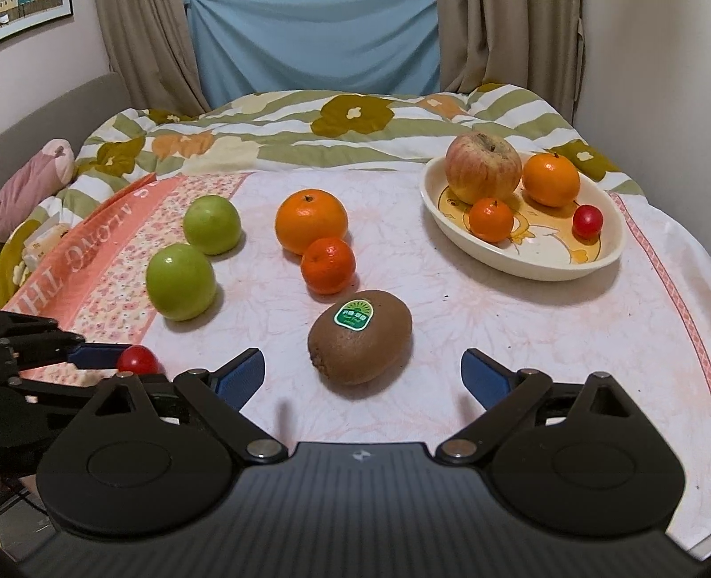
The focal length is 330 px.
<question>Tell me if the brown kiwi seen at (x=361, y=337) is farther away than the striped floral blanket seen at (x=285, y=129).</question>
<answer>no</answer>
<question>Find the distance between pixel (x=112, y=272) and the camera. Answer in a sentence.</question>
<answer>Relative to the camera, pixel (x=112, y=272) sits at a depth of 27.2 centimetres.</answer>
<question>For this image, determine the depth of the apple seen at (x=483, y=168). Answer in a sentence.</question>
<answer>Relative to the camera, the apple seen at (x=483, y=168) sits at a depth of 25.1 centimetres.</answer>
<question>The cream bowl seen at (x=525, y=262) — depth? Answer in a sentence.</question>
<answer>The range from the camera to the cream bowl seen at (x=525, y=262) is 20.0 centimetres.</answer>
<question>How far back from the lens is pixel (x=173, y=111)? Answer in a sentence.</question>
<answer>Pixel (x=173, y=111) appears at a camera distance of 129.0 centimetres.</answer>
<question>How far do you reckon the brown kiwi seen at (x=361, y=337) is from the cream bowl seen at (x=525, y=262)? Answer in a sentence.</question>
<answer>A string stretched from the brown kiwi seen at (x=361, y=337) to the cream bowl seen at (x=525, y=262) would measure 12.0 centimetres.</answer>
